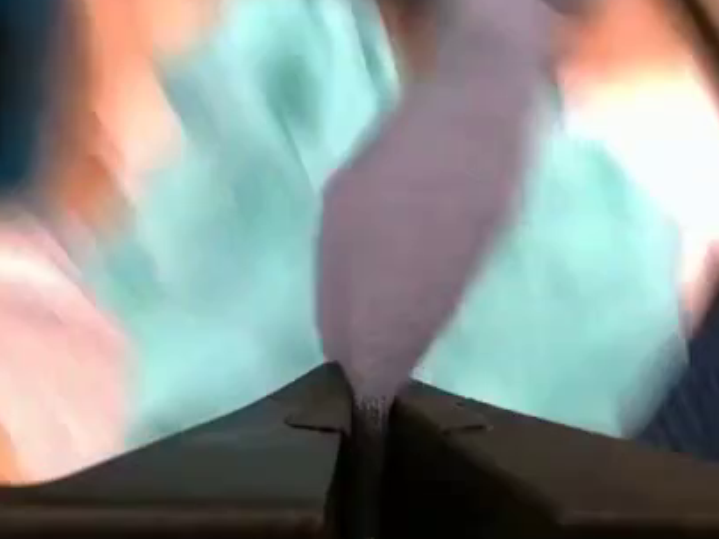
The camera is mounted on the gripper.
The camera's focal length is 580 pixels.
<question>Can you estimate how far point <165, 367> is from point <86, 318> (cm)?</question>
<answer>Approximately 8.7cm.</answer>
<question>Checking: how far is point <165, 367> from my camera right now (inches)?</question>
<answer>Estimated at 14.2in.</answer>
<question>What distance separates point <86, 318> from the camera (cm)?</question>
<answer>The depth is 39.9cm.</answer>
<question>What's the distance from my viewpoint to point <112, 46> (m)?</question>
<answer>0.511m.</answer>
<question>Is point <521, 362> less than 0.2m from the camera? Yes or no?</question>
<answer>no</answer>
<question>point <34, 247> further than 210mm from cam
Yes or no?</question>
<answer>yes</answer>
